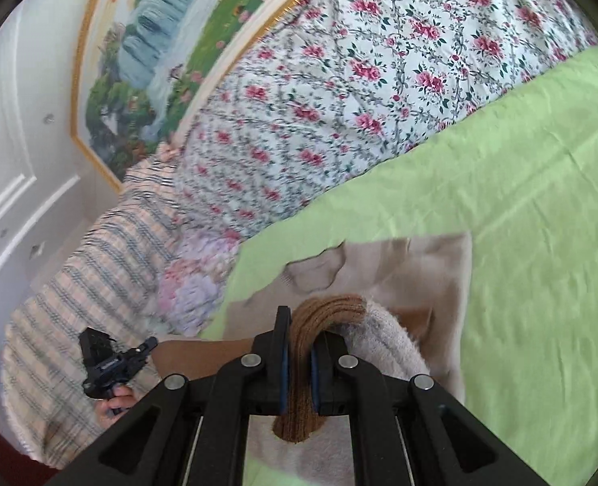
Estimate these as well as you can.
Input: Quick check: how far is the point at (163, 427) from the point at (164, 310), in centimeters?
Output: 77.3
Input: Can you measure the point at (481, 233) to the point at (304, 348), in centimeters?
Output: 25.4
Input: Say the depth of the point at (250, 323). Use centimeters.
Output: 47.7
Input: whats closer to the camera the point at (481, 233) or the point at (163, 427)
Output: point at (163, 427)
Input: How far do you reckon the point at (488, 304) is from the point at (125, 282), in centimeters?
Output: 88.6
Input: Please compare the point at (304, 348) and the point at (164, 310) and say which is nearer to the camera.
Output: point at (304, 348)
